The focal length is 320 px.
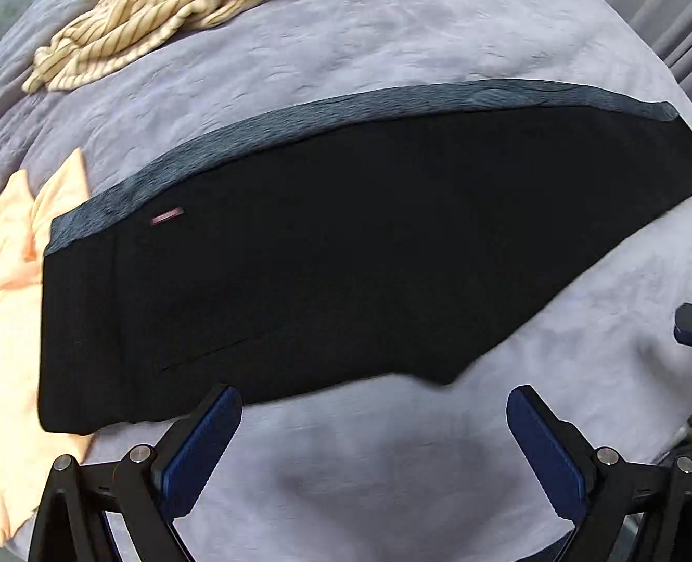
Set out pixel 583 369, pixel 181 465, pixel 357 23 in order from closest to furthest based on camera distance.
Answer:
pixel 181 465, pixel 583 369, pixel 357 23

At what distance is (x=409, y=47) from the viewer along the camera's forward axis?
0.241 meters

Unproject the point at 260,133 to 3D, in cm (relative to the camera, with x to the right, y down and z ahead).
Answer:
(-6.7, -11.3, 22.3)

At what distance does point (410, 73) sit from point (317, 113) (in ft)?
0.305

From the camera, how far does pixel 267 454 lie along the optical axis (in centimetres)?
16.3

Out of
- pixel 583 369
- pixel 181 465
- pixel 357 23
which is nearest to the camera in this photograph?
pixel 181 465

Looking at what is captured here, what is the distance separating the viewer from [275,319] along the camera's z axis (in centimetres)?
18.4

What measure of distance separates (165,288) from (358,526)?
193mm

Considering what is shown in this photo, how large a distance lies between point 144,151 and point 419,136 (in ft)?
0.773

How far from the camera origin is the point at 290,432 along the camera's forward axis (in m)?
0.167

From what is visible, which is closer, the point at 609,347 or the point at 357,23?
the point at 609,347

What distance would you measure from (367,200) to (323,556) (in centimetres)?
23.1

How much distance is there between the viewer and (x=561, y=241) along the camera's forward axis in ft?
0.625

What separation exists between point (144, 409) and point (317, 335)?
0.420ft

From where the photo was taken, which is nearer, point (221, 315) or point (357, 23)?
point (221, 315)

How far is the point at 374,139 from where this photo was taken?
0.713 feet

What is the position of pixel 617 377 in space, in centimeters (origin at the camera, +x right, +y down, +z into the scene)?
(19.6, 6.9, 16.3)

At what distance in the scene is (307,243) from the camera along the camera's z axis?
19.7cm

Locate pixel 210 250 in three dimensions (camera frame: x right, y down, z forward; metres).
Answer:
(-0.089, -0.021, 0.196)

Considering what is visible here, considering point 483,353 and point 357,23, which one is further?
point 357,23

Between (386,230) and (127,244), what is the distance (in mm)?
186

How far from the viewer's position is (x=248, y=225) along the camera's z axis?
20.1 cm

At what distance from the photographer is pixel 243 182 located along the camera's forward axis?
8.24 inches
